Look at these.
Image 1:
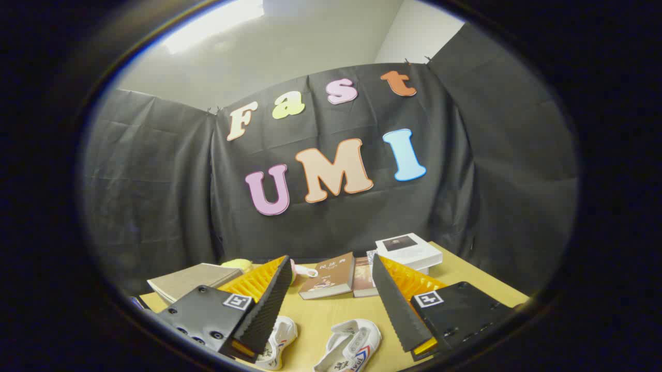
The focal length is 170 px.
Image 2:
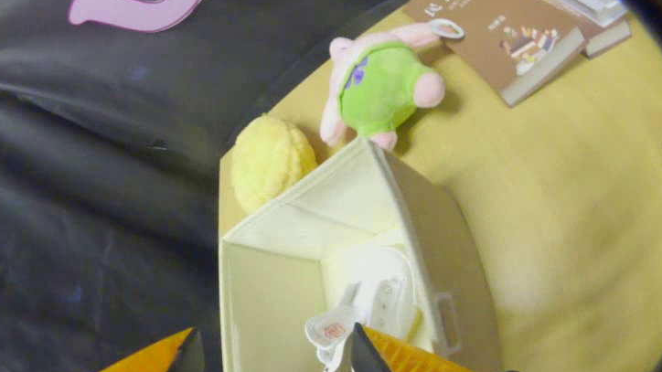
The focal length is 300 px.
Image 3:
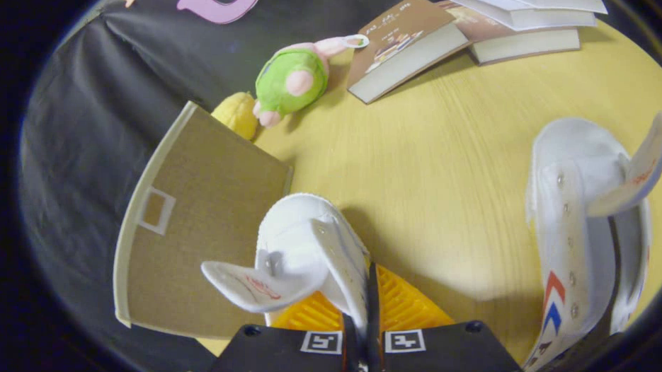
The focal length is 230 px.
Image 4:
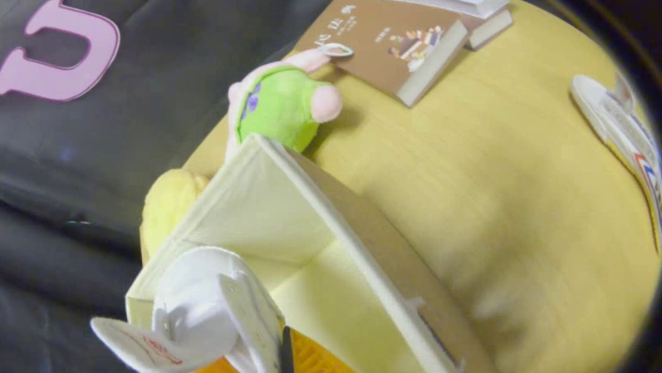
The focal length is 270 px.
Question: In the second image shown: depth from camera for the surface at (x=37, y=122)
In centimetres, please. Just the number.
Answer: 55.5

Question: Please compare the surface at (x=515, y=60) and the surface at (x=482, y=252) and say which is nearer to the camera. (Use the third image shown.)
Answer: surface at (x=482, y=252)

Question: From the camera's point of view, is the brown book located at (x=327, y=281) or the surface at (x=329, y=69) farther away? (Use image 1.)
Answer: surface at (x=329, y=69)

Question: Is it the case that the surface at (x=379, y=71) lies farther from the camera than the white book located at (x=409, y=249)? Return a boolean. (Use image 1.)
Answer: true

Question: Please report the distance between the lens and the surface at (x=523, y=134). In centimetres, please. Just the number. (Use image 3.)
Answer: 14.5

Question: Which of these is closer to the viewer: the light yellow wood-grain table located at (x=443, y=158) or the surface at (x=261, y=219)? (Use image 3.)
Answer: light yellow wood-grain table located at (x=443, y=158)

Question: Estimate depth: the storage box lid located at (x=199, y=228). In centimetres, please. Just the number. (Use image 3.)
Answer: 19.5

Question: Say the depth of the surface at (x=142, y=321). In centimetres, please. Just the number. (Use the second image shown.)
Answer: 56.3

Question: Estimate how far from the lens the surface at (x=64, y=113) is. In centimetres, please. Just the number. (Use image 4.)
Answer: 43.0

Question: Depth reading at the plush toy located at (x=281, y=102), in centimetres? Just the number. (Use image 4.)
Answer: 28.8

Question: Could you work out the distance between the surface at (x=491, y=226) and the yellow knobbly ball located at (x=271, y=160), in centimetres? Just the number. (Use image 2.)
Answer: 32.2

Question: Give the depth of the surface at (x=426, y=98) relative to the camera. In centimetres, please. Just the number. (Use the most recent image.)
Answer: 31.9

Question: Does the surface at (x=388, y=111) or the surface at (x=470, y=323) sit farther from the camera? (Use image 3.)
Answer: surface at (x=388, y=111)

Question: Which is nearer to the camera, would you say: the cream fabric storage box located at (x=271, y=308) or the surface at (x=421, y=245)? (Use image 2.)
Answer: surface at (x=421, y=245)

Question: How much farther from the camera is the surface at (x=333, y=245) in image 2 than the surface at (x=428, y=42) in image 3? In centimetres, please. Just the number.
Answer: 15.3

